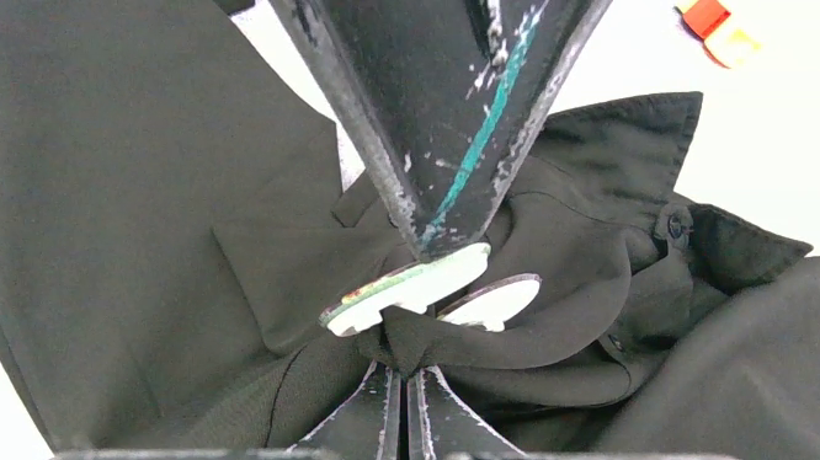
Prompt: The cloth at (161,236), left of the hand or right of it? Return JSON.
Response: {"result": "left"}

